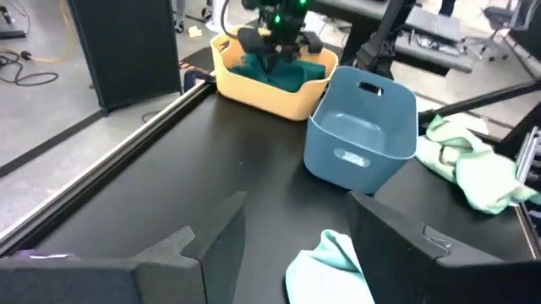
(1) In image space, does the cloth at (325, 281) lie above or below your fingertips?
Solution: below
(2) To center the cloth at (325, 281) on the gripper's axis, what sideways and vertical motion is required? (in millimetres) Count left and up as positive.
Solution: -55, -206
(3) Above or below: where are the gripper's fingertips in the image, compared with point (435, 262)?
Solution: above
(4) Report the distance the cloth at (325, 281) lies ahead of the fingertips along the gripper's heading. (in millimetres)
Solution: 166
